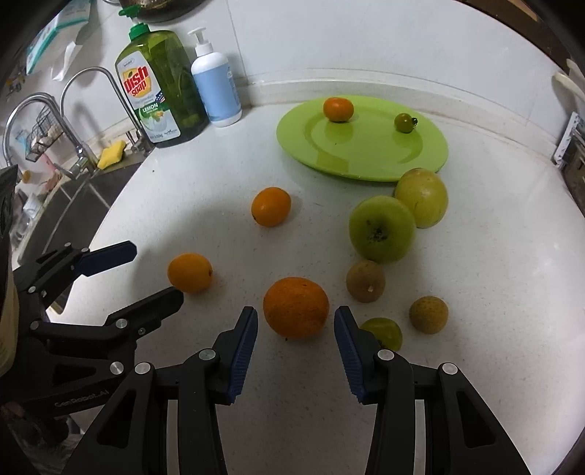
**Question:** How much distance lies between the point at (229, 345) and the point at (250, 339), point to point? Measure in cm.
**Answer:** 1.6

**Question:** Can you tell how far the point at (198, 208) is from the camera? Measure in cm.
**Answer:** 23.0

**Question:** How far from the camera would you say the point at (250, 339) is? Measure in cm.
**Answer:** 9.8

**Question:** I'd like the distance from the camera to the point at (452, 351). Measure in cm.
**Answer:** 12.5

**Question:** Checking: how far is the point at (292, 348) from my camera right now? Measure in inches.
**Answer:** 5.8

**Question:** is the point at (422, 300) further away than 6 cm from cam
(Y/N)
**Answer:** Y

